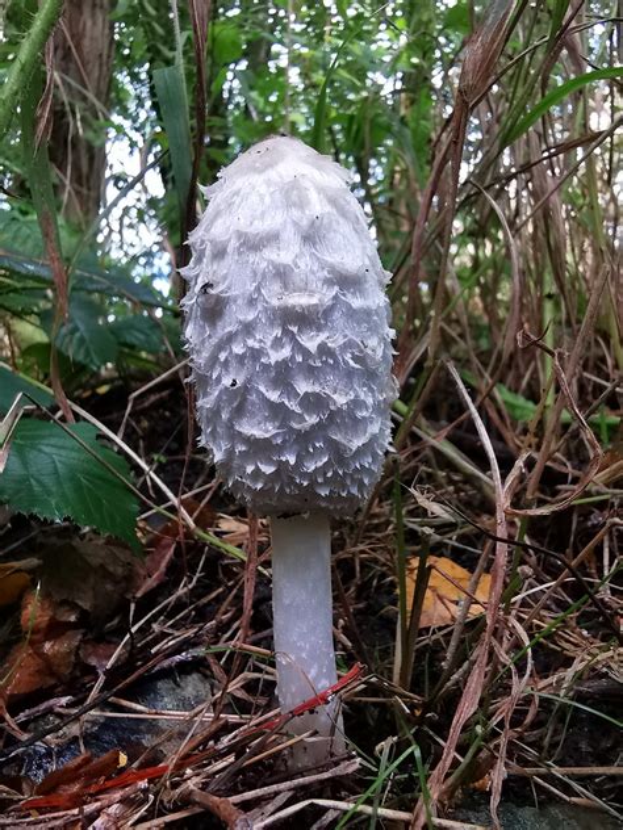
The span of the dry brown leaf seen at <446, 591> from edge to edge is 0.030 m.
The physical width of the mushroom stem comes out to 0.017 m.
